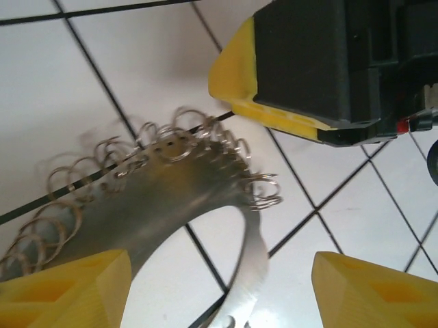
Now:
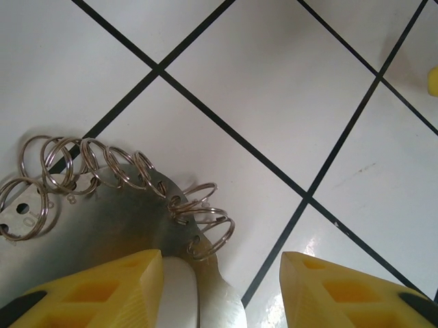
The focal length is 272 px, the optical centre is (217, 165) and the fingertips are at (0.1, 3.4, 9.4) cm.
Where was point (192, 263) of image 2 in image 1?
[246, 213]
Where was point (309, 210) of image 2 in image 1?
[315, 218]
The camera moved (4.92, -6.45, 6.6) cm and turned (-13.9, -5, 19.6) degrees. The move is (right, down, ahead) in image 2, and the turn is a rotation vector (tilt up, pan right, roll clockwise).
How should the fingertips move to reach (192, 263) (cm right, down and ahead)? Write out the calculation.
Match in image 1: (246, 213)
Lens distortion: small
With the camera's turn undone = (246, 213) rotated by (13.9, 5, -19.6) degrees = (273, 131)
Shift in y = 131 - 263 = -132 px
Pixels from centre = 131 - 165 = -34 px
Depth = (focal length * move down - pixels from centre * move ahead) / shift = (272 * (-6.45) - (-34) * 6.6) / (-132) = (-1754.4 - (-224.4)) / (-132) = -1530 / (-132) = 11.6 cm
Right of the camera = (x - centre x) * depth / focal length = (192 - 217) * 11.6 / 272 = -1.1 cm
Down from the camera = (y - centre y) * depth / focal length = (263 - 165) * 11.6 / 272 = 4.2 cm
From the fingertips = (right, down, depth) - fingertips = (-1.1, 4.2, 11.6) - (0.1, 3.4, 9.4) = (-1.2, 0.8, 2.2) cm
Would closing now pinch that exact spot? no
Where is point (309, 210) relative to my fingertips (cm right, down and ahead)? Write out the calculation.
Match in image 1: (315, 218)
Lens distortion: small
With the camera's turn undone = (315, 218) rotated by (13.9, 5, -19.6) degrees = (343, 112)
Shift in y = 112 - 210 = -98 px
Pixels from centre = 112 - 165 = -53 px
Depth = (focal length * move down - pixels from centre * move ahead) / shift = (272 * (-6.45) - (-53) * 6.6) / (-98) = (-1754.4 - (-349.8)) / (-98) = -1404.6 / (-98) = 14.3 cm
Right of the camera = (x - centre x) * depth / focal length = (309 - 217) * 14.3 / 272 = 4.8 cm
Down from the camera = (y - centre y) * depth / focal length = (210 - 165) * 14.3 / 272 = 2.4 cm
From the fingertips = (right, down, depth) - fingertips = (4.8, 2.4, 14.3) - (0.1, 3.4, 9.4) = (4.7, -1.0, 4.9) cm
Would closing now pinch that exact spot? no
